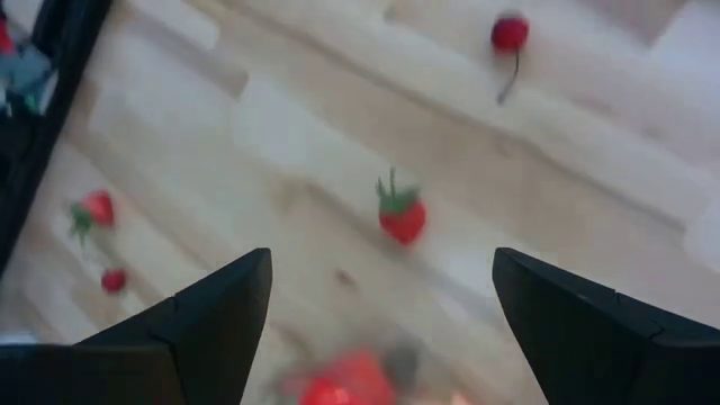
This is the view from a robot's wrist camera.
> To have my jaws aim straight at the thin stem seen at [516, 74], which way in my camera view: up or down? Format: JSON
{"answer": "up"}
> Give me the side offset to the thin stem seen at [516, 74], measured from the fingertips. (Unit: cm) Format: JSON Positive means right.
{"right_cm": 9.2}
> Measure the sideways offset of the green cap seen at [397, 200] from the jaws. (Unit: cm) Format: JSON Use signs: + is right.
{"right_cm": 1.5}
